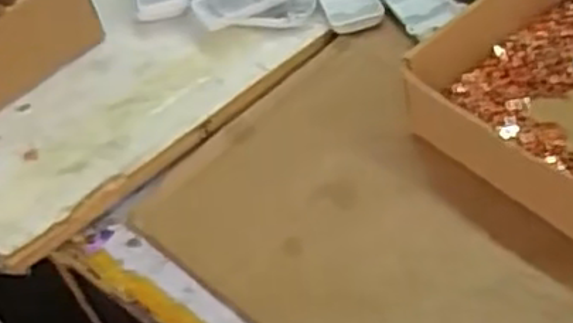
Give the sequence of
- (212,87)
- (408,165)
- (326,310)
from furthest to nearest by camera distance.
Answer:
1. (212,87)
2. (408,165)
3. (326,310)

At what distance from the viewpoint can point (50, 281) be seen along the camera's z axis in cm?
87.6

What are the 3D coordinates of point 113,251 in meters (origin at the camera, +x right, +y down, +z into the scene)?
(-0.122, 0.065, 0.634)

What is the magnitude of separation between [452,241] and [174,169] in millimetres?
221

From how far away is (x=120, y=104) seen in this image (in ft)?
2.307

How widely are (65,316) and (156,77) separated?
31.9 cm

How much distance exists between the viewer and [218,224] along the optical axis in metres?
0.631

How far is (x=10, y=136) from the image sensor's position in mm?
692

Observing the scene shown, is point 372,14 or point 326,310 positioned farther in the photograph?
point 372,14

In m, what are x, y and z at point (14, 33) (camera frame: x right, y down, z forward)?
(-0.209, -0.098, 0.704)

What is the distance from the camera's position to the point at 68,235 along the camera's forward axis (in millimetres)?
636

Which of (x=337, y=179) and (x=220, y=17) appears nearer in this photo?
(x=337, y=179)

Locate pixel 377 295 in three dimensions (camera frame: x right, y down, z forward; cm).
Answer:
(5.8, 8.6, 55.2)

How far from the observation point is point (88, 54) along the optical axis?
0.749 meters

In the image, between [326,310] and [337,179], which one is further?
[337,179]

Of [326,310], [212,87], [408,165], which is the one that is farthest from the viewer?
[212,87]

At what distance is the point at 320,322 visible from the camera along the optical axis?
55.1cm

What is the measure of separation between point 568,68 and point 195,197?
293mm

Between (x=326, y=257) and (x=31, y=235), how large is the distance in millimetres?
206

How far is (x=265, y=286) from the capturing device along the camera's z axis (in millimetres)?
584

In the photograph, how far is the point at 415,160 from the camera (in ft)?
2.055

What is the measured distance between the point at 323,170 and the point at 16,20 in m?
0.267

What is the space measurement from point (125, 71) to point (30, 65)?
0.075m
